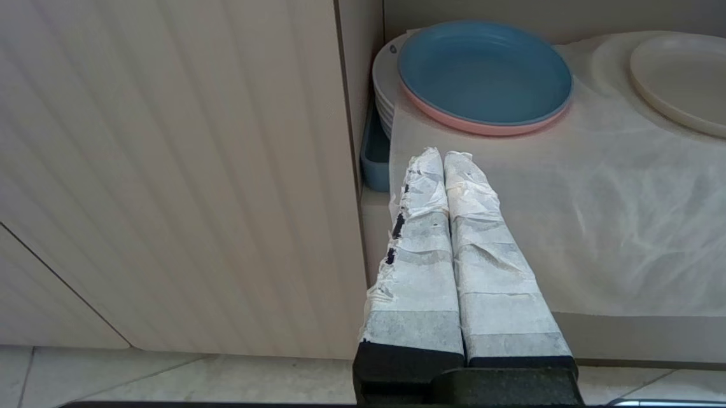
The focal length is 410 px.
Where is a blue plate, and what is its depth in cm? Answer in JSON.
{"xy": [481, 70], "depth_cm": 48.2}
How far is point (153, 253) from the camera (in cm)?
46.2
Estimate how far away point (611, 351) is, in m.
0.660
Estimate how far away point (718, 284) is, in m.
0.472
